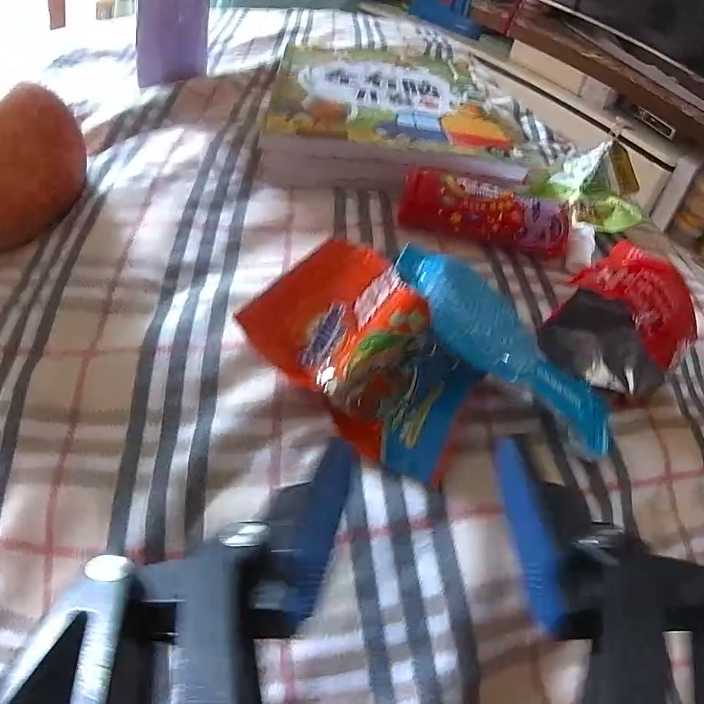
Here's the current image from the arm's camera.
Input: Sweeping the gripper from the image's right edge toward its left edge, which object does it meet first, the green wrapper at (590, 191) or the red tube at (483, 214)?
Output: the green wrapper
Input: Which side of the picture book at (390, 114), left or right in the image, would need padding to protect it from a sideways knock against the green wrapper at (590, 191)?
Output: right
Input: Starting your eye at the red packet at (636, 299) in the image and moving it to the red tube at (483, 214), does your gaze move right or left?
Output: left
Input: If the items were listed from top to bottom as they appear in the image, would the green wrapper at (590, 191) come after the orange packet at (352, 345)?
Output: no
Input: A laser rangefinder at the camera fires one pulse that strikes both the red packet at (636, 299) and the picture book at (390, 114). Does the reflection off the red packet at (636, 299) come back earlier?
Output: yes
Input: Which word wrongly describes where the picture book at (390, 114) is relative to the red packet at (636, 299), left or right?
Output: right
